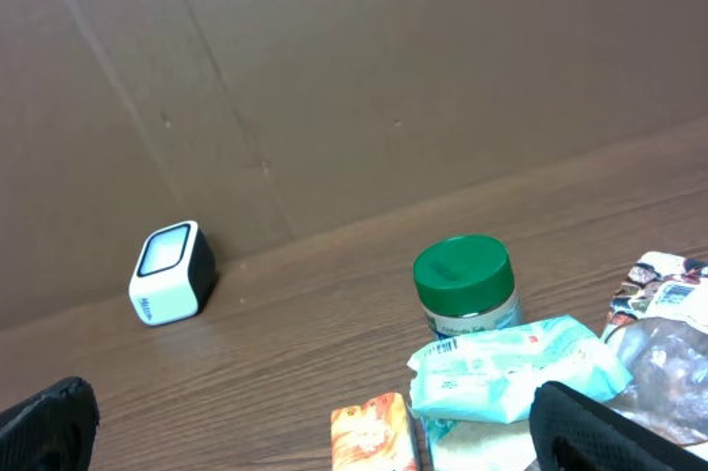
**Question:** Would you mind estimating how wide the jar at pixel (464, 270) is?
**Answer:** 0.062 m

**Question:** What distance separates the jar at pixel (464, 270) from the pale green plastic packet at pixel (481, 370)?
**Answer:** 0.066 m

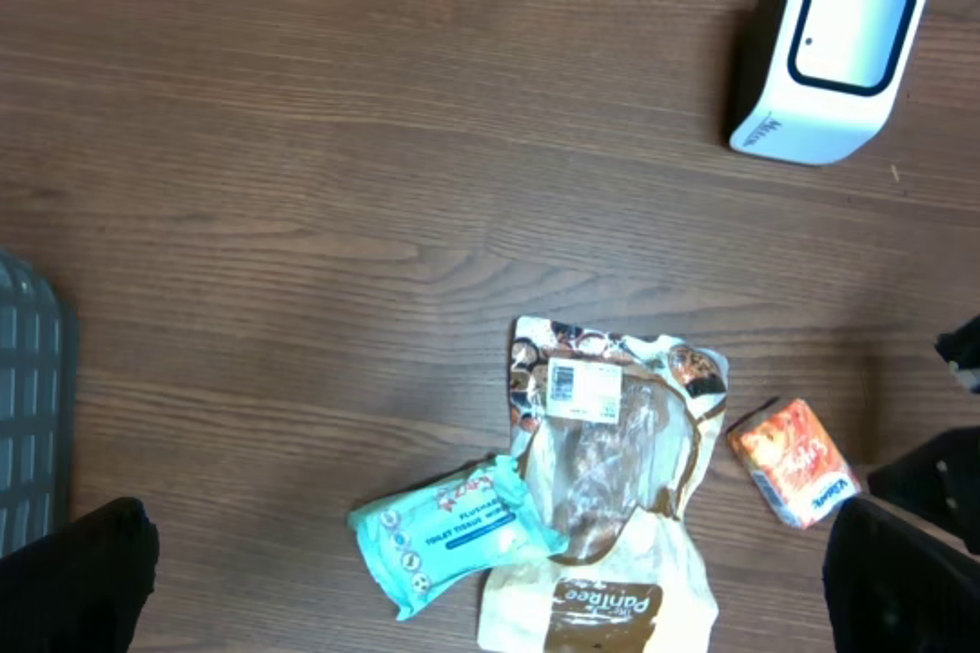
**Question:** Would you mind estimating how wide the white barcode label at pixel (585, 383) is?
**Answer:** 0.049 m

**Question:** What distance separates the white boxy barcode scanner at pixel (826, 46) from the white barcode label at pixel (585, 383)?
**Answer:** 0.271 m

